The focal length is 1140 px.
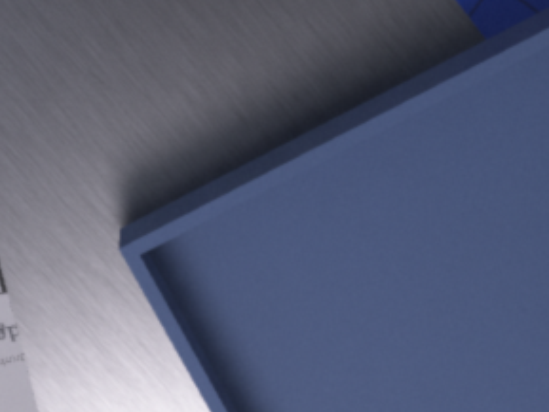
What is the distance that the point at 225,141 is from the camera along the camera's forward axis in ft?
1.20

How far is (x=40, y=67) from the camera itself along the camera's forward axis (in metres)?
0.35

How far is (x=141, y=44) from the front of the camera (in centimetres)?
35.6

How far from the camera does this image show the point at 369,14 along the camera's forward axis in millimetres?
362

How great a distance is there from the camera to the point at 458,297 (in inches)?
15.20

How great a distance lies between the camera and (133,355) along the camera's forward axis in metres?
0.38

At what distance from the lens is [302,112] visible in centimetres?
36.7
